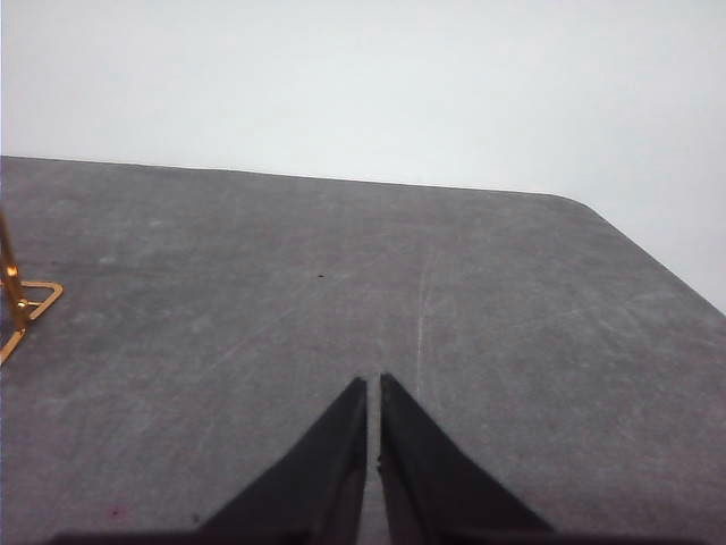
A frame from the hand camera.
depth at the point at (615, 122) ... 68.2 centimeters.
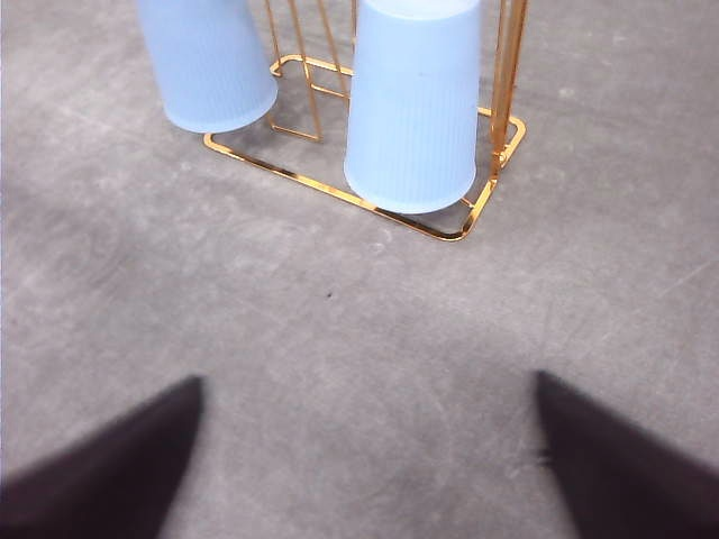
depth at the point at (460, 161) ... 28.7 centimeters.
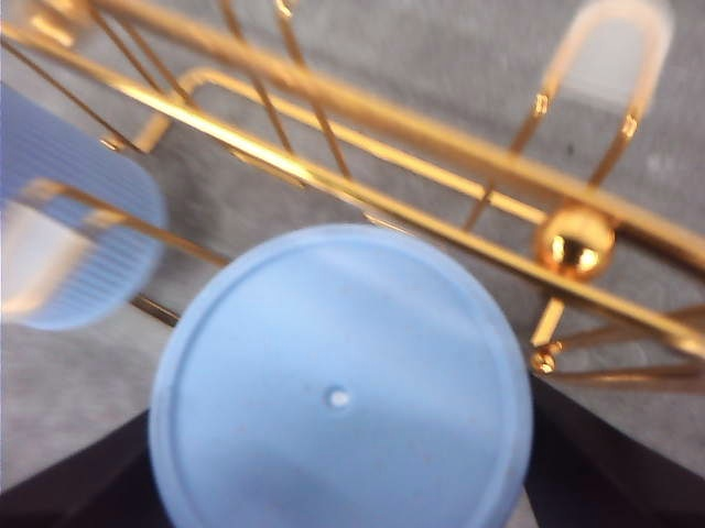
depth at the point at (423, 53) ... 26.5 centimeters.
